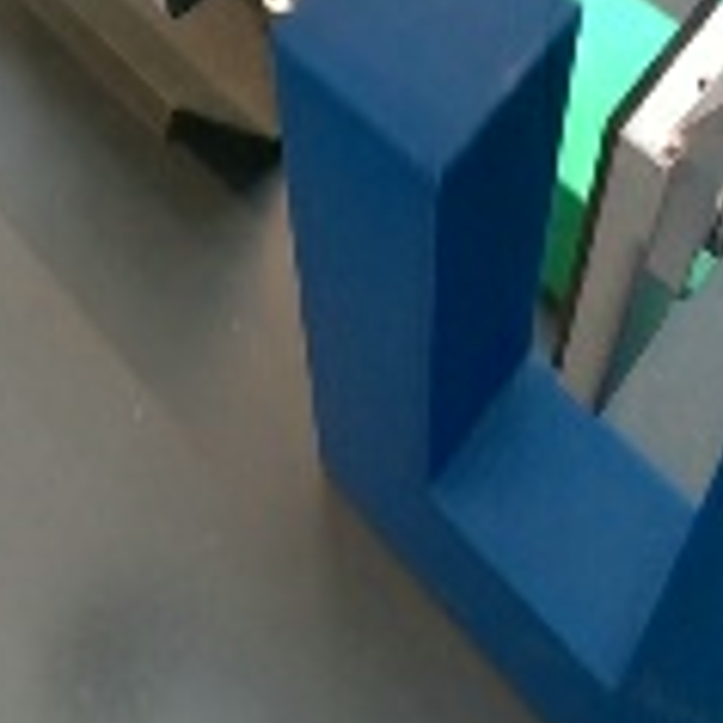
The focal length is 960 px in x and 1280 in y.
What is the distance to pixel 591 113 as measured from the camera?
0.690 ft

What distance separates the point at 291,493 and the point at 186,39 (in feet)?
0.344

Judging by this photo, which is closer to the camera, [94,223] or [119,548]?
[119,548]

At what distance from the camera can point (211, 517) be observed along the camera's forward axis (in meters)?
0.209

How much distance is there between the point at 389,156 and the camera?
0.399 feet

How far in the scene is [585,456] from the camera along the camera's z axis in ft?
0.567

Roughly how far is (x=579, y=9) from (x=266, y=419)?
0.114 meters

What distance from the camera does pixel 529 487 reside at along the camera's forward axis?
171 mm

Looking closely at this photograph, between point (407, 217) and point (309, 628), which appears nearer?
point (407, 217)

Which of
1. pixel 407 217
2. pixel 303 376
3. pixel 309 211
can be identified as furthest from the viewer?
pixel 303 376

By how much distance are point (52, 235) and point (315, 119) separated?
133mm

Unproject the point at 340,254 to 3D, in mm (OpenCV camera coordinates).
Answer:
(-3, -12, 147)

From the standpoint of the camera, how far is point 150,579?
0.204 metres

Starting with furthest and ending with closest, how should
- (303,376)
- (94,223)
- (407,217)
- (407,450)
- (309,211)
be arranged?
1. (94,223)
2. (303,376)
3. (407,450)
4. (309,211)
5. (407,217)

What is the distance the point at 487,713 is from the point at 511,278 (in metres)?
0.072

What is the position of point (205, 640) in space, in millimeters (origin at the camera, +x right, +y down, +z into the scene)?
(-32, 43, 198)

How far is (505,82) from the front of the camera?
12.2 centimetres

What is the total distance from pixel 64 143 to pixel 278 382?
0.083 metres

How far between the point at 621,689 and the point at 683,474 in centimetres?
6.6

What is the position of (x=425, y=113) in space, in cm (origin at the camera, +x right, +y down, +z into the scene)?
(0.8, -2.3, 12.0)

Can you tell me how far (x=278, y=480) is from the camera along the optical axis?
21.2cm

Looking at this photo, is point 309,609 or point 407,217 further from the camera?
point 309,609

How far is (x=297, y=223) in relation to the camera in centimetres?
15.3
